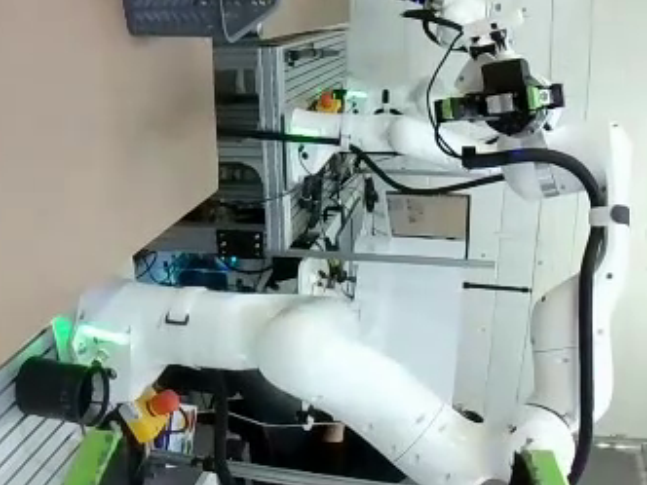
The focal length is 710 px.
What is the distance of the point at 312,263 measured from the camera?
2.126 metres

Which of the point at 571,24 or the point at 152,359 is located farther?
the point at 571,24

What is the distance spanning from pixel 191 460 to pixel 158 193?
21.57 inches

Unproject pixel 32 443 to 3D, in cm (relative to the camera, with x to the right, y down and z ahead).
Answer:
(-40.1, 27.5, 89.1)

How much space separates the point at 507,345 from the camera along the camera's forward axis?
3.257m

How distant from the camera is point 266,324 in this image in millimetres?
927

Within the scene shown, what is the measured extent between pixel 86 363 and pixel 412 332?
1477 millimetres

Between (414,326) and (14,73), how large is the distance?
5.995ft

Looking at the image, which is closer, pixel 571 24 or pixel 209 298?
pixel 209 298

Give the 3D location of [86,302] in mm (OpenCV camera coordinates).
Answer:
(-339, 85, 972)

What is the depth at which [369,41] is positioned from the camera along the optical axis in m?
3.032

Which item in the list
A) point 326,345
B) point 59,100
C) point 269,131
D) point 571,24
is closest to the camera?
point 59,100

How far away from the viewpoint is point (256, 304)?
37.53 inches

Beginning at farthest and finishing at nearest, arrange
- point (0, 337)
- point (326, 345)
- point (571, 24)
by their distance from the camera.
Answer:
1. point (571, 24)
2. point (326, 345)
3. point (0, 337)

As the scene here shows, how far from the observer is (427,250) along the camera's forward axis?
2369 millimetres

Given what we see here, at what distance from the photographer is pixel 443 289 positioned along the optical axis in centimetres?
226.3

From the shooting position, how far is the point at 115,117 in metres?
0.804

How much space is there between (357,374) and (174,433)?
0.457 meters

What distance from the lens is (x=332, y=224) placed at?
94.94 inches

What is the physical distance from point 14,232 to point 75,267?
0.115 m

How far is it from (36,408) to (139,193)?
0.313 m

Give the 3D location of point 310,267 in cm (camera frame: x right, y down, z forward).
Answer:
(-3.7, 7.6, 212.2)
